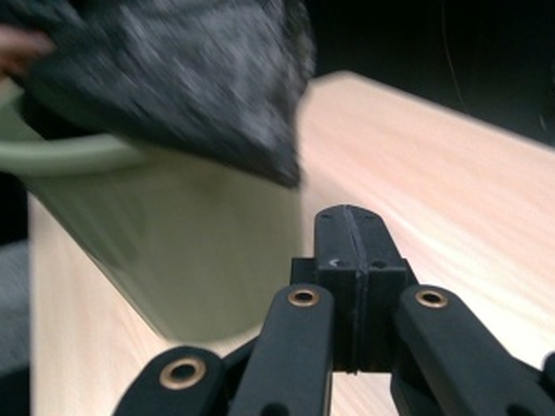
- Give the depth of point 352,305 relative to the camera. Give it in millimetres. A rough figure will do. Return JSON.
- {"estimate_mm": 77}
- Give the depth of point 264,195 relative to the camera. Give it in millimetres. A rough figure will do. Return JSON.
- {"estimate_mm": 244}
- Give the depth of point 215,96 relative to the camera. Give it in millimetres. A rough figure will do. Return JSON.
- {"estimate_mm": 171}
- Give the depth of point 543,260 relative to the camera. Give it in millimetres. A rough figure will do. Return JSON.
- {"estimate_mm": 321}
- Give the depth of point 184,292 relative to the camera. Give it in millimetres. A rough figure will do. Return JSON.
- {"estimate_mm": 262}
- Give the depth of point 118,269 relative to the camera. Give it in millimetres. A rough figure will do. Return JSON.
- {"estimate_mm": 250}
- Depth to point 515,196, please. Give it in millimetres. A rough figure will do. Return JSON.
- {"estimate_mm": 394}
